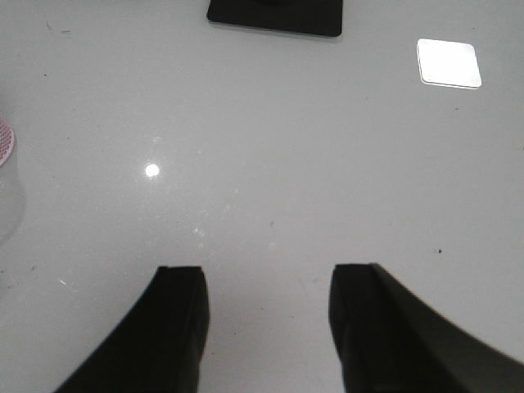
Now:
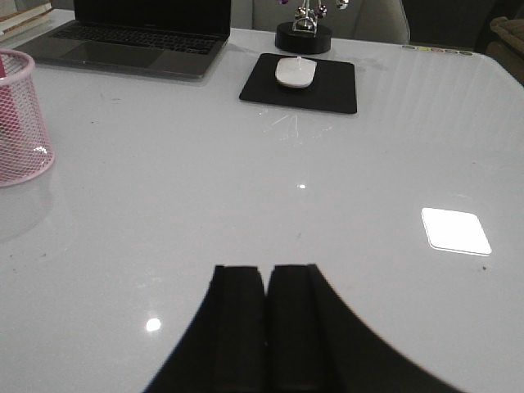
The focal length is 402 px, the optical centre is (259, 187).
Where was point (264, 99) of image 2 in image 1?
[236, 18]
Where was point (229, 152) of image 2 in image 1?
[201, 111]
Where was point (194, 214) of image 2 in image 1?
[170, 203]
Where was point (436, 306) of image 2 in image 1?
hidden
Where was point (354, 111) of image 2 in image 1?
[339, 32]
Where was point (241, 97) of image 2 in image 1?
[209, 17]
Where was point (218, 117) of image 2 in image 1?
[185, 53]
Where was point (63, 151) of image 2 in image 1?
[22, 124]
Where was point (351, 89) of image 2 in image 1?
out of view
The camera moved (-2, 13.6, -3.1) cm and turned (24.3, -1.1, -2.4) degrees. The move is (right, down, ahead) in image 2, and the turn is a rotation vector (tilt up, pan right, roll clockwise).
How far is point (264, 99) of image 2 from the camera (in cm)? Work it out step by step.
In image 1: (236, 18)
Lens distortion: small
With the camera's turn undone = (236, 18) rotated by (-24.3, 1.1, 2.4) degrees = (248, 197)
Shift in y = 197 - 99 = 98 px
Pixels from centre = 197 - 187 = 10 px
Depth = (focal length * move down - pixels from centre * move ahead) / shift = (402 * 13.6 - 10 * (-3.1)) / 98 = (5467.2 - (-31)) / 98 = 5498.2 / 98 = 56.1 cm
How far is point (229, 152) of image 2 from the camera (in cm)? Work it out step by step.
In image 1: (201, 111)
Lens distortion: small
With the camera's turn undone = (201, 111) rotated by (-24.3, 1.1, 2.4) degrees = (208, 282)
Shift in y = 282 - 152 = 130 px
Pixels from centre = 282 - 187 = 95 px
Depth = (focal length * move down - pixels from centre * move ahead) / shift = (402 * 13.6 - 95 * (-3.1)) / 130 = (5467.2 - (-294.5)) / 130 = 5761.7 / 130 = 44.3 cm
